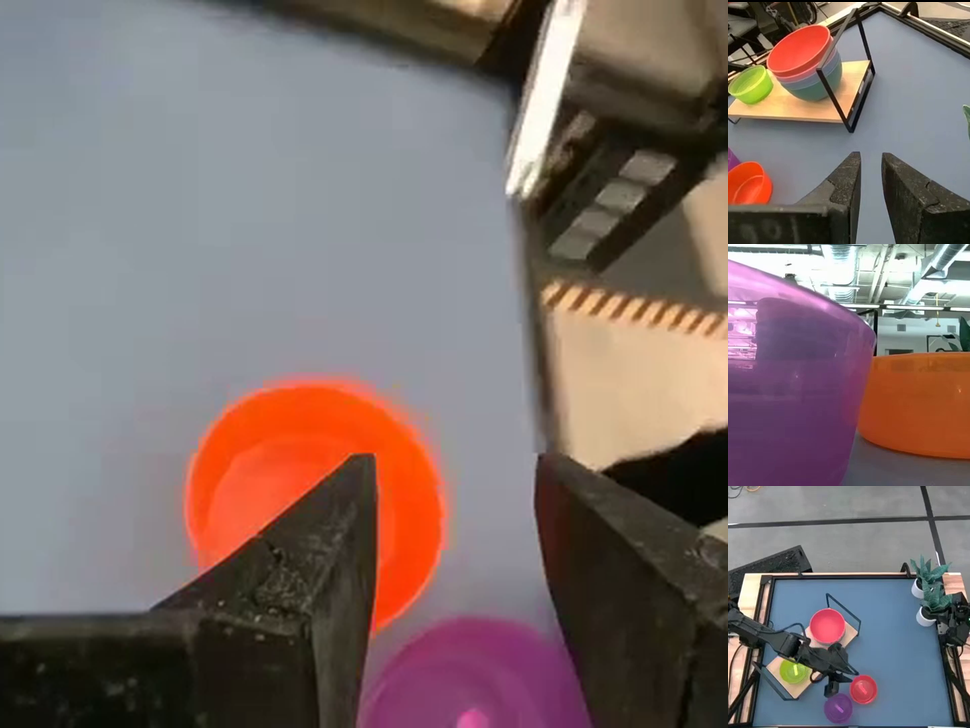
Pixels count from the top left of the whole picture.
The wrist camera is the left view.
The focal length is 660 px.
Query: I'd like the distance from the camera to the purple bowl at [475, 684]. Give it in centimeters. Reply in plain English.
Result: The z-distance from the camera to the purple bowl at [475, 684] is 29.7 cm.
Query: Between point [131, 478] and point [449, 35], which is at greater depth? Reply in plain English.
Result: Of point [131, 478] and point [449, 35], the one with the larger depth is point [449, 35].
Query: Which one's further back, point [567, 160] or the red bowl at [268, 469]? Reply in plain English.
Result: For point [567, 160] versus the red bowl at [268, 469], the deeper object is point [567, 160].
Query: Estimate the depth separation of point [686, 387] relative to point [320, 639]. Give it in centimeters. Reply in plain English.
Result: Taking point [320, 639] as the reference, point [686, 387] is farther away by 164.6 cm.
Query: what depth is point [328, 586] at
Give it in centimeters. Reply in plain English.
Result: The distance between the lens and point [328, 586] is 6.6 cm.
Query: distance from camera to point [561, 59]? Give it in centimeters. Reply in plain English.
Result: From where the picture was taken, point [561, 59] is about 49.1 cm away.
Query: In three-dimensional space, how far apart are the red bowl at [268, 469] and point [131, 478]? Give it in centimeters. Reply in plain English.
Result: The straight-line distance between the red bowl at [268, 469] and point [131, 478] is 6.3 cm.
